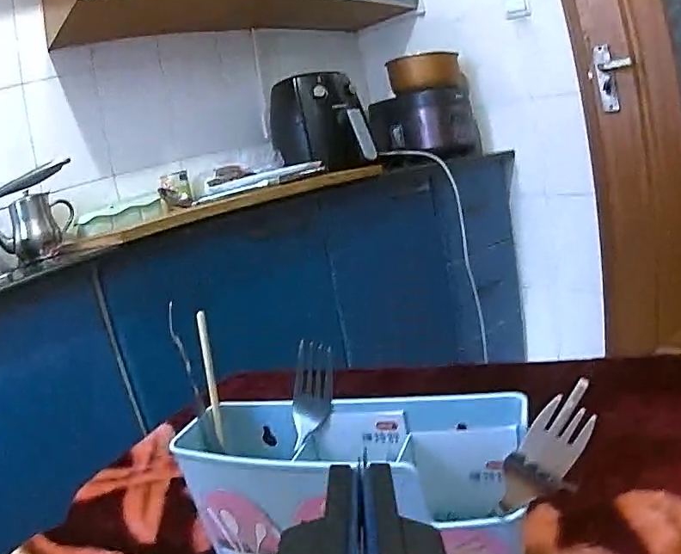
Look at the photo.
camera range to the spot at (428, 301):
131.6 centimetres.
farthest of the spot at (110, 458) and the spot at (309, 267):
The spot at (309, 267).
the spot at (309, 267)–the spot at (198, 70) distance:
76.4 centimetres.
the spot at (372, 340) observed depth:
117.8 centimetres.
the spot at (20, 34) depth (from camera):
105.4 centimetres.
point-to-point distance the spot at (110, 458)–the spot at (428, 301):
84.5 centimetres.
